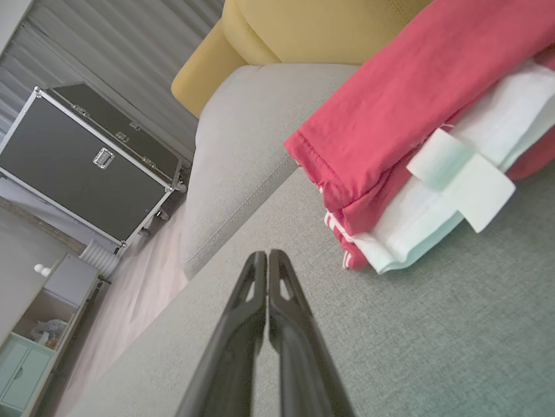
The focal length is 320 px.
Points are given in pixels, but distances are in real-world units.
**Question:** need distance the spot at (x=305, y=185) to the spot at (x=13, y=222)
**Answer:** Just about 376.5cm.

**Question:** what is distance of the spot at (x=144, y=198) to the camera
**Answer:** Roughly 260.3cm.

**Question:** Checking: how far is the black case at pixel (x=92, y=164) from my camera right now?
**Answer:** Depth: 242.6cm.

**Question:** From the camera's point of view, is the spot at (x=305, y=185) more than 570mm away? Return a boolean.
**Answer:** False

